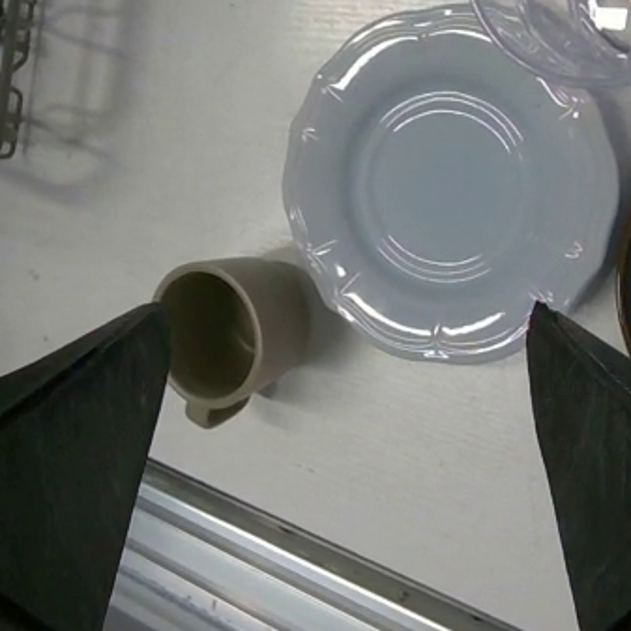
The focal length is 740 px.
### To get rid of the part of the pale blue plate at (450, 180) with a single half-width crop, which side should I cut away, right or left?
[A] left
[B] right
[B] right

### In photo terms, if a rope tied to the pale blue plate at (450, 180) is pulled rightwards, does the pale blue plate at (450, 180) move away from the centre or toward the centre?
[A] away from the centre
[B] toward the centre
[A] away from the centre

